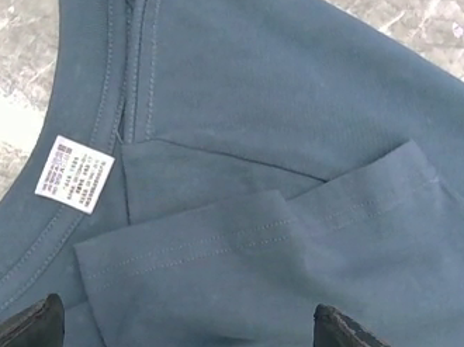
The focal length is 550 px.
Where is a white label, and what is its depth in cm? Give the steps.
Pixel: (75, 174)
Edges: (46, 164), (103, 186)
Apparent span = √((103 - 46)² + (186 - 164)²) = 61 px
Actual span ≈ 2.5 cm
Distance from the camera = focal length × actual span / apparent span = 550 × 2.5 / 61 = 22.5 cm
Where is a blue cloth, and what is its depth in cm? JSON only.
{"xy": [303, 165], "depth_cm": 26.8}
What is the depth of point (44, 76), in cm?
23.4
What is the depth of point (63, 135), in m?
0.24
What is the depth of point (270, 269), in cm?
26.5
